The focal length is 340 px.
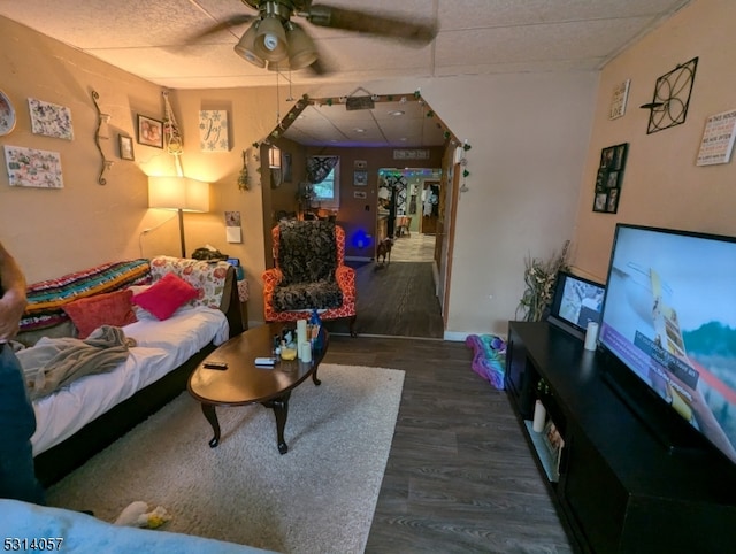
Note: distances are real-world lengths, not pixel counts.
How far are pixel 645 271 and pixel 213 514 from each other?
7.08 ft

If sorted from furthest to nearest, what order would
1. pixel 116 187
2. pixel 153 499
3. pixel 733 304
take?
pixel 116 187 > pixel 153 499 > pixel 733 304

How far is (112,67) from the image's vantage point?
2688mm

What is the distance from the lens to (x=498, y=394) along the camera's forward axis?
243 cm

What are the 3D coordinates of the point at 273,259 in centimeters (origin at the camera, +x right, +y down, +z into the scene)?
(-102, -19, 363)

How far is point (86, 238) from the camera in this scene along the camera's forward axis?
101 inches

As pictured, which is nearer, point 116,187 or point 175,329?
point 175,329

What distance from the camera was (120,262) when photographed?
2801 mm

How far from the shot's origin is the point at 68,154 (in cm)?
238

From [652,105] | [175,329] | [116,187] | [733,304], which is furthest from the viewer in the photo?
[116,187]

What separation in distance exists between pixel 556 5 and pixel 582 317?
69.2 inches

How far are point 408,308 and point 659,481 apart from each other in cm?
330

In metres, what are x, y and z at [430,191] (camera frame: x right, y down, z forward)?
(2.44, -3.34, 13.20)

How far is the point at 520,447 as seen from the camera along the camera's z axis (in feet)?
6.26

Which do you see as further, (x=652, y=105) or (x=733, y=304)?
(x=652, y=105)

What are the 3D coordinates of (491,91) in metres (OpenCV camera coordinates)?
(1.04, -1.56, 2.85)

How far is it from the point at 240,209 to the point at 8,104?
167 cm

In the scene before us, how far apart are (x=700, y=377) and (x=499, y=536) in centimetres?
97

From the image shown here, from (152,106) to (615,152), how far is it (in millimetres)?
3824

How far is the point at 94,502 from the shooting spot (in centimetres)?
150

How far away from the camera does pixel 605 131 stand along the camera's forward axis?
2535 millimetres

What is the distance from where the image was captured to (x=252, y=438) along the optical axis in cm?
194

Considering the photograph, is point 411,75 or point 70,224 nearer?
point 70,224
